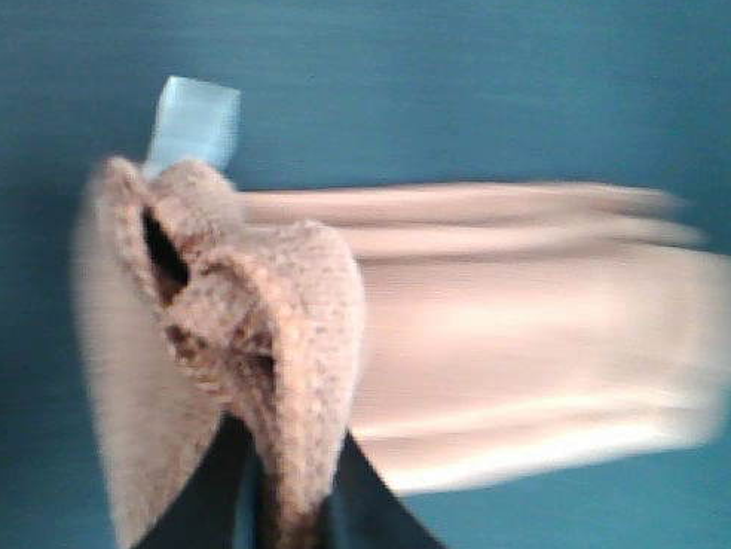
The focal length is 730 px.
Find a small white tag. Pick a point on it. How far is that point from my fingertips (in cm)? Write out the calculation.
Where the fingertips would meet: pixel (277, 462), depth ≈ 12.1 cm
Small white tag: pixel (195, 125), depth ≈ 24.6 cm
Ahead = object depth - fingertip depth = 24.6 - 12.1 = 12.5 cm
Right of the fingertips ≈ -2.8 cm
Down from the fingertips ≈ -8.0 cm
Distance = √(ahead² + right² + down²) = √(12.5² + (-2.8)² + (-8.0)²) = 15.1 cm
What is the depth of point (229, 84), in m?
0.252
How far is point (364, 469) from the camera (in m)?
0.095
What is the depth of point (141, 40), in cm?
24.1
